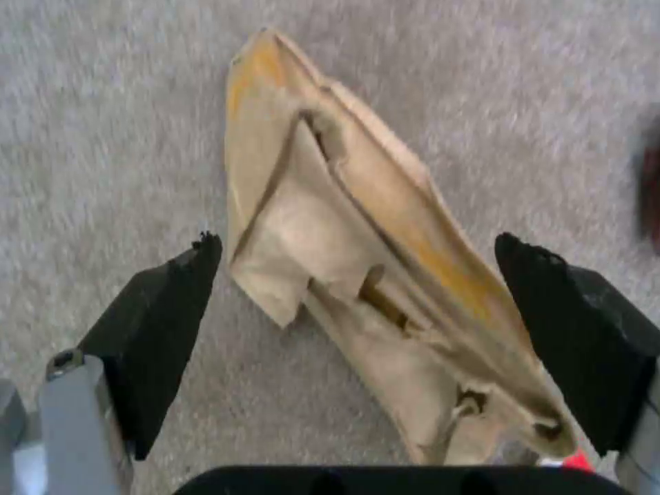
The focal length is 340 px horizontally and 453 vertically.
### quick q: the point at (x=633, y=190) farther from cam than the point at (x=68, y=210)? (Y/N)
Y

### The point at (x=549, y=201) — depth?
roughly 8.2 inches

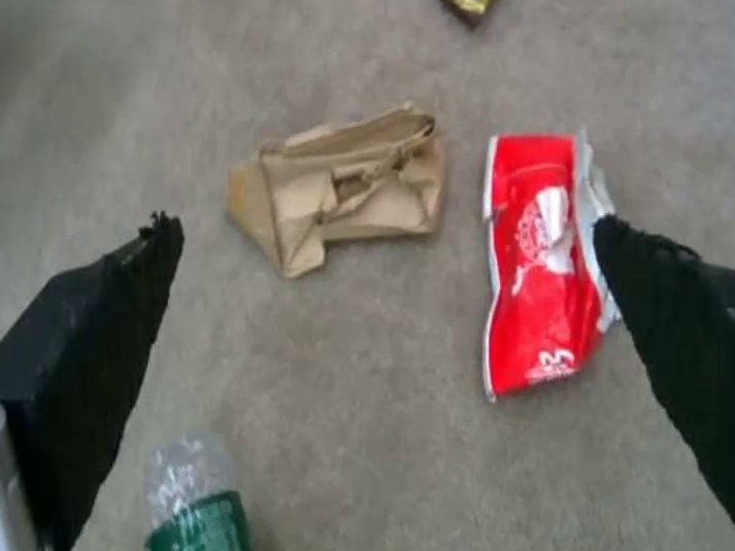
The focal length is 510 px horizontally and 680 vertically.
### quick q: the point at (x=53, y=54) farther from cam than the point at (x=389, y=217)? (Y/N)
Y

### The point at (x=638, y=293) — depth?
roughly 4.3 inches

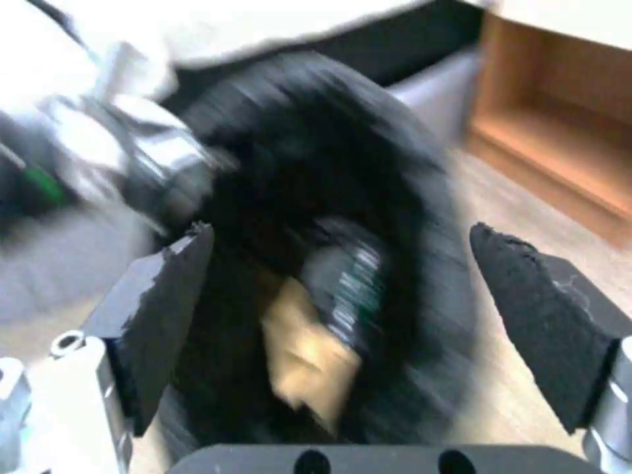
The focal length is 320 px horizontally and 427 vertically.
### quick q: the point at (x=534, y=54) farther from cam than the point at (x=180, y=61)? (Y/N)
Y

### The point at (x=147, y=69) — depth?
roughly 18.6 inches

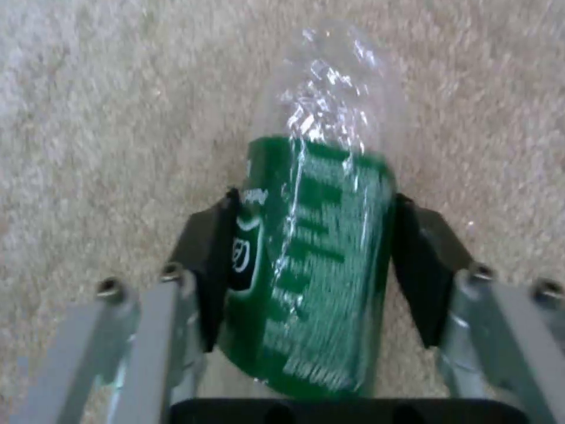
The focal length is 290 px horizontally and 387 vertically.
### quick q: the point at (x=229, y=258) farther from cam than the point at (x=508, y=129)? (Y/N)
N

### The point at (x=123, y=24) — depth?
roughly 5.7 inches

